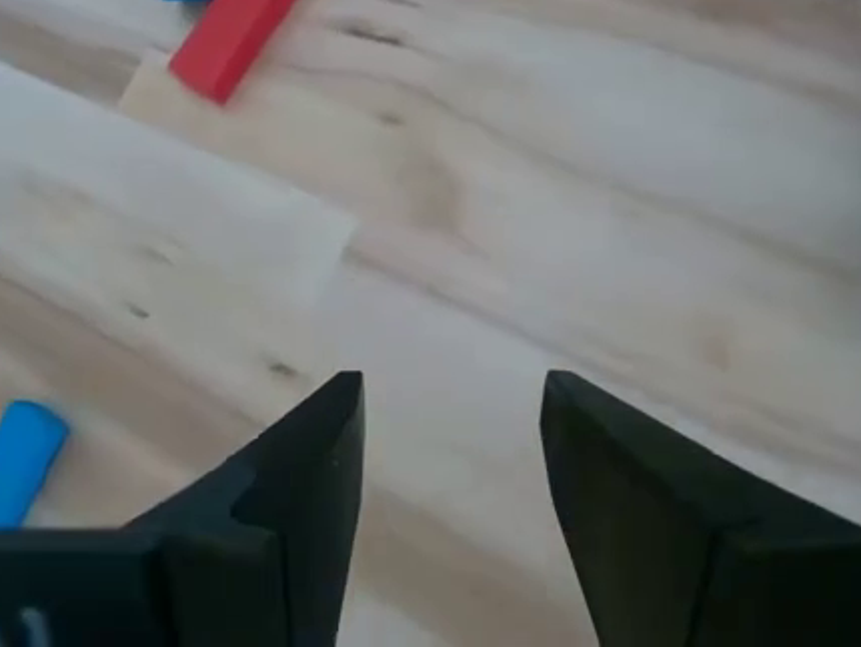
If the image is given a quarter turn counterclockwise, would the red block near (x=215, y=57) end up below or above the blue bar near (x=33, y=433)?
above
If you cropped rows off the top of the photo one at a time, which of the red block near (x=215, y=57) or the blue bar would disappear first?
the red block
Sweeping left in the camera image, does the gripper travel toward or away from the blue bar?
toward
